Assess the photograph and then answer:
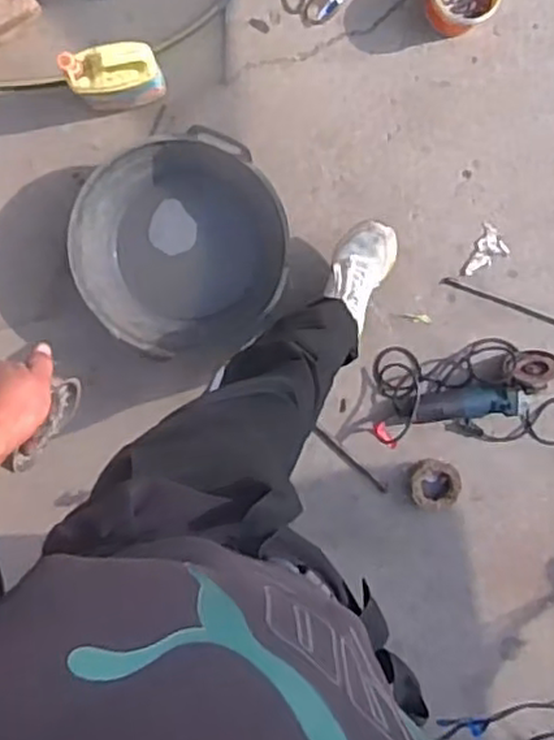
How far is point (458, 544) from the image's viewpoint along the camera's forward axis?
1541mm

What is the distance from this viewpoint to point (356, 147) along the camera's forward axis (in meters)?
1.423

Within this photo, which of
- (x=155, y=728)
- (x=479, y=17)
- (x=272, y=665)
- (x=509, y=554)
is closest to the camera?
(x=155, y=728)

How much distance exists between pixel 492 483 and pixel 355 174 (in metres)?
0.674

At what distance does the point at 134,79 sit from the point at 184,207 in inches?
9.51

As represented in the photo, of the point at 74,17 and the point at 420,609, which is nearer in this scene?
the point at 74,17

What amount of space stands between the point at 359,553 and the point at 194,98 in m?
0.934

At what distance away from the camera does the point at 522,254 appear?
1469mm

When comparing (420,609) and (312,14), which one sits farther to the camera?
(420,609)

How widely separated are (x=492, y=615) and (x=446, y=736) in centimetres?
24.7

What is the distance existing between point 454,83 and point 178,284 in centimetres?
65.4

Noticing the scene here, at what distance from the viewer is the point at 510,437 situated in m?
1.503

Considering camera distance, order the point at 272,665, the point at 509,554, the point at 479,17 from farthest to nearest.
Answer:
the point at 509,554 > the point at 479,17 > the point at 272,665

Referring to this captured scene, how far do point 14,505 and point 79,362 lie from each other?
0.917ft

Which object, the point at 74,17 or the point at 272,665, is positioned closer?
the point at 272,665

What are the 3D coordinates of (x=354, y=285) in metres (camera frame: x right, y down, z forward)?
(0.139, -0.152, 1.340)

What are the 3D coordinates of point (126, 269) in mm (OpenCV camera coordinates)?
(-272, -184, 1390)

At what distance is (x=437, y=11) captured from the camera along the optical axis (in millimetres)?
1323

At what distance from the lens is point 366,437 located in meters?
1.488

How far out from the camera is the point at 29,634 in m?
0.256

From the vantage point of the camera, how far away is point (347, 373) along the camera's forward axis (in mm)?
1489

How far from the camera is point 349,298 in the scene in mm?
1338

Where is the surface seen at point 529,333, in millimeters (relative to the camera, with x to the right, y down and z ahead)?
(503, -73, 1474)
